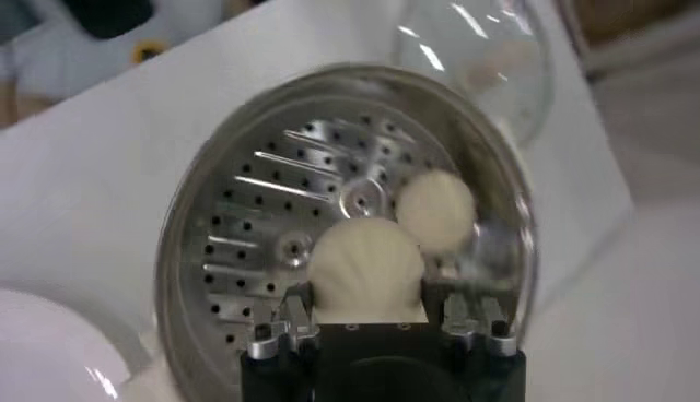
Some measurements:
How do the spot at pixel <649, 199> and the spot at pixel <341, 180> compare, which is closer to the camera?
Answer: The spot at pixel <341, 180>
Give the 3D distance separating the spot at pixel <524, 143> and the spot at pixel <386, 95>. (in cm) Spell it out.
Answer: Thirty-three centimetres
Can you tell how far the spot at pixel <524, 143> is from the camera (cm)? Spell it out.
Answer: Fifty-five centimetres
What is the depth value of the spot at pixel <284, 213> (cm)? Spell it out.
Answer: Thirty-one centimetres
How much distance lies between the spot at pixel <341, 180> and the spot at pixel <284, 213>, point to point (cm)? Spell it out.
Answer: Six centimetres
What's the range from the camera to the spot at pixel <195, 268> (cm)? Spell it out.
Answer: Twenty-eight centimetres
